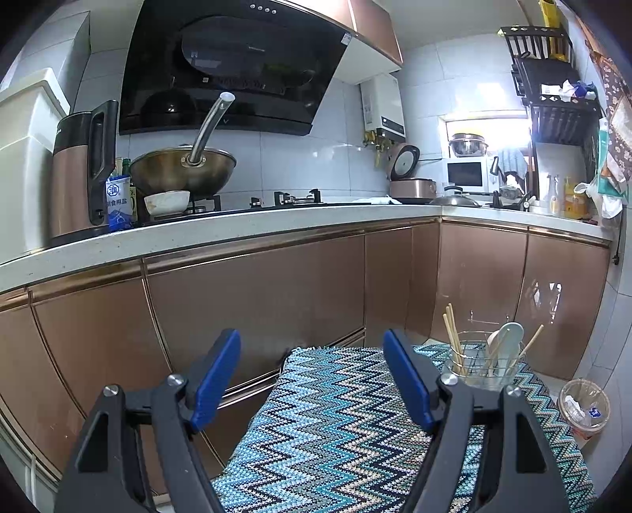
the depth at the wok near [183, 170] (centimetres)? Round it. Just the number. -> 49
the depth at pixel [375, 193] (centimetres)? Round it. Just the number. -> 158
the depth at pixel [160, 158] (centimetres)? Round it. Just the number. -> 46
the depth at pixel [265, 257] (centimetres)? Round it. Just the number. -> 50
